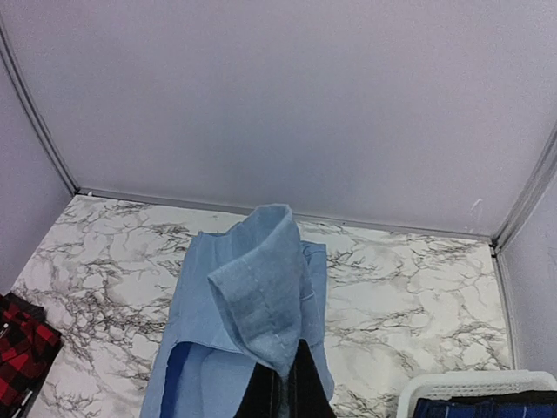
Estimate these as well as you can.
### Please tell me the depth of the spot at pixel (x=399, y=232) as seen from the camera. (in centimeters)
~59.6 cm

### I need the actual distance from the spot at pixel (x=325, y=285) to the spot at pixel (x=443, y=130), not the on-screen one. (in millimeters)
~342 mm

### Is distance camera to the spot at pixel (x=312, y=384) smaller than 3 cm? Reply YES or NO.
NO

